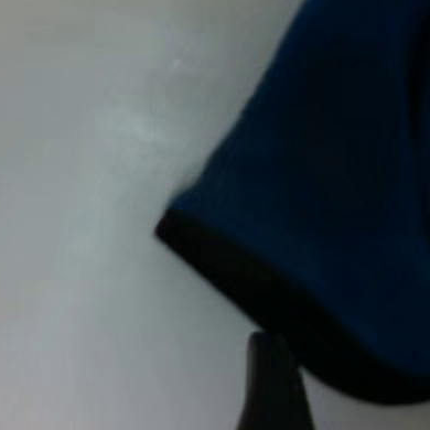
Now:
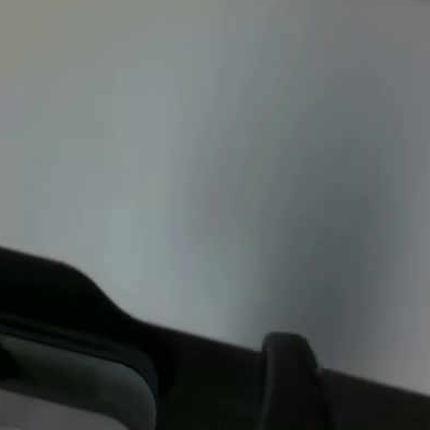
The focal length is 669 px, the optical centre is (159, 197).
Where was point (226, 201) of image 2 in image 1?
out of view
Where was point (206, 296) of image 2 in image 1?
out of view
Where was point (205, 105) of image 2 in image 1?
out of view
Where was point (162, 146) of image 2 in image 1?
out of view
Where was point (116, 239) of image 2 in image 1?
out of view
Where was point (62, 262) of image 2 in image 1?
out of view
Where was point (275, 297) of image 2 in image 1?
out of view
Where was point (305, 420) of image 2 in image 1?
on the gripper
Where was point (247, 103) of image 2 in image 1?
out of view
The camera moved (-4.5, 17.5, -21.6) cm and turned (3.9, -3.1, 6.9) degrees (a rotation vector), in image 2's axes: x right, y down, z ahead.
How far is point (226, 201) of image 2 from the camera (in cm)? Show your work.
Match in image 1: out of view, so can't triangulate
Depth by eye ≈ 42.7 cm
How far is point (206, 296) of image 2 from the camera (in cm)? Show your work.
Match in image 1: out of view, so can't triangulate
Depth by eye ≈ 43.2 cm
